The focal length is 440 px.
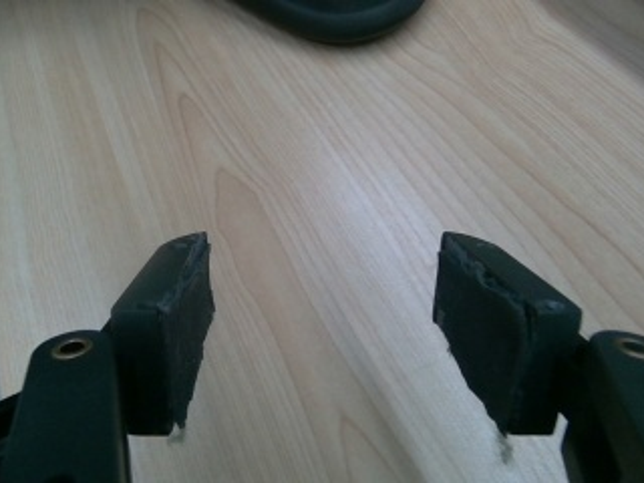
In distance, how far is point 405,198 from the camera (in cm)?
19.9

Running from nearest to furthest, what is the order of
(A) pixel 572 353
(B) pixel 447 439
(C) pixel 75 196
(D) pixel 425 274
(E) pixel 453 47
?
1. (A) pixel 572 353
2. (B) pixel 447 439
3. (D) pixel 425 274
4. (C) pixel 75 196
5. (E) pixel 453 47

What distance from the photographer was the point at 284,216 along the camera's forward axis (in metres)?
0.200

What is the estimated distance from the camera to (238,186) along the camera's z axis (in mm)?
209

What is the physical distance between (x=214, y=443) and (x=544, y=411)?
0.124 meters

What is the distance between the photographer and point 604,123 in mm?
207

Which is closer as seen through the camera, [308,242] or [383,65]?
[308,242]

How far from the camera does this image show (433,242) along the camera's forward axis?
189 mm

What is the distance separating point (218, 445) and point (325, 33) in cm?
20.4

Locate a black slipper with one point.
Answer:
[331,11]

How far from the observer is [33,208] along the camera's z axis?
0.704ft

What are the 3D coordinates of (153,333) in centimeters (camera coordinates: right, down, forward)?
(-2.6, 1.4, 6.5)

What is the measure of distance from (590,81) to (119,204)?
23.7cm

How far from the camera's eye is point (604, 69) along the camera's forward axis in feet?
0.724

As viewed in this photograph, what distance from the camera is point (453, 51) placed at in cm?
23.4

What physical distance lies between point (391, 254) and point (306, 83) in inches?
4.24

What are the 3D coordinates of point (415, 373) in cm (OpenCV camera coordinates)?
(3.5, 4.9, 16.7)

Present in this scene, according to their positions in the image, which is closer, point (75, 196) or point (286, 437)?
point (286, 437)
